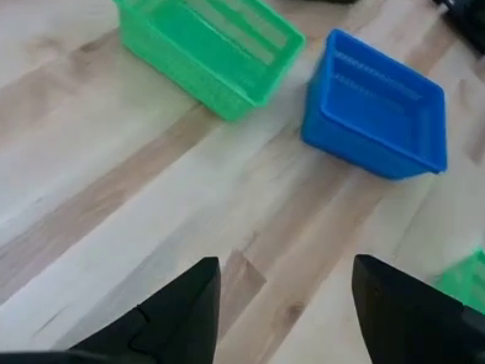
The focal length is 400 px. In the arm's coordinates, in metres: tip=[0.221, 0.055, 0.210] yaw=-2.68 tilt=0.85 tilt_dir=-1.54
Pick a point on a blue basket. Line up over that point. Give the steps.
Blue basket: at (375, 106)
Going straight down, the gripper lands at: (134, 338)
Gap right in the picture: about 0.244 m
Gap up in the picture: about 0.268 m
Picture right, in the arm's axes = (cos(yaw), sin(yaw)) = (cos(-2.68), sin(-2.68)) = (-0.895, -0.445)
Picture up, in the arm's axes = (-sin(yaw), cos(yaw)) = (0.445, -0.895)
Move = gap right * picture right + gap up * picture up = 0.244 * (-0.895, -0.445) + 0.268 * (0.445, -0.895) = (-0.099, -0.348) m
New position = tip + move = (0.221, 0.055) + (-0.099, -0.348) = (0.122, -0.293) m
Distance to move = sqrt((-0.099)^2 + (-0.348)^2) = 0.362 m
Lined up before the move (within 0.02 m)? 0.362 >= 0.02, so no
